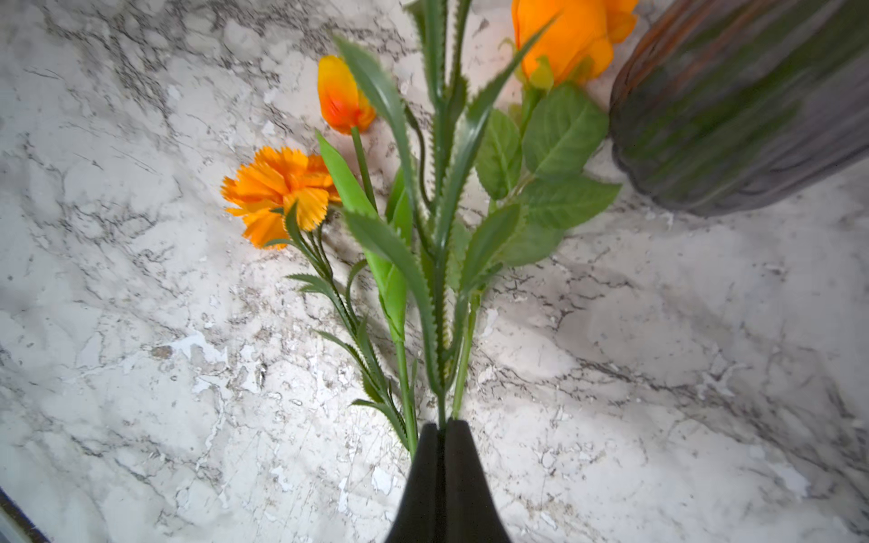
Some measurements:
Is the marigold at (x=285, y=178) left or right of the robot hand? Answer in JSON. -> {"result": "left"}
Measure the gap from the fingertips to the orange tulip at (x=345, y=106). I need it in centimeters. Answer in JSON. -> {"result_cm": 17.2}
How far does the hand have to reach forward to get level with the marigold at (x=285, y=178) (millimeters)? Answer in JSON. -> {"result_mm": 111}
